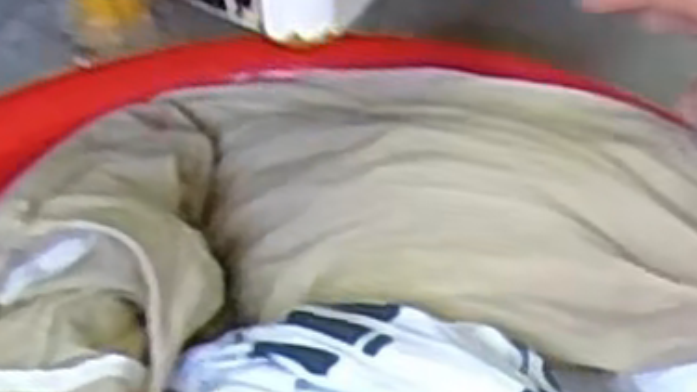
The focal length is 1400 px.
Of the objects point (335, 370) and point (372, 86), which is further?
point (372, 86)

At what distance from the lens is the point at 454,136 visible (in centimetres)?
53.1

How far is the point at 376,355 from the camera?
0.452 m

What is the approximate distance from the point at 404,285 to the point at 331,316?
0.115 ft

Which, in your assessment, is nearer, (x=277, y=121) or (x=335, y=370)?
(x=335, y=370)

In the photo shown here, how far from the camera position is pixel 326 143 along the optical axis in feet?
1.807

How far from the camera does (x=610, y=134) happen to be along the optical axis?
533 millimetres

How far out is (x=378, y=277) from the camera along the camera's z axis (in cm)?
50.3

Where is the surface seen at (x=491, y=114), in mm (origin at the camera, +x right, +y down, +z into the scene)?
(56, -32, 544)

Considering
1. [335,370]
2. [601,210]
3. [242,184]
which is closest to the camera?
[335,370]

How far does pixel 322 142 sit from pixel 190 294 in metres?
0.098

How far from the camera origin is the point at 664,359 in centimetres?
50.1

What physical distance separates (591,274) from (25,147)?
27.1 centimetres

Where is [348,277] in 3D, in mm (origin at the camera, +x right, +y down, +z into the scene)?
(0, 30, 508)

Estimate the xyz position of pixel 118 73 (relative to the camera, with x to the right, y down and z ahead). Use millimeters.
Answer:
(-104, -55, 646)

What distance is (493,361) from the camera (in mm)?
456

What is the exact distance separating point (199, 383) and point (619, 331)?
151 mm

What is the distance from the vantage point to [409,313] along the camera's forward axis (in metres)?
0.468

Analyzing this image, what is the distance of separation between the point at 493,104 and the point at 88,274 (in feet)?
0.571

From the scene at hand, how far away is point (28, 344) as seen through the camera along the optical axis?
0.464 meters

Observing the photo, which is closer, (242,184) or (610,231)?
(610,231)

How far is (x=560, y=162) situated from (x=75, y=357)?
18.6cm

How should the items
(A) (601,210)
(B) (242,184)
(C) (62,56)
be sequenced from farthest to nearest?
(C) (62,56) → (B) (242,184) → (A) (601,210)
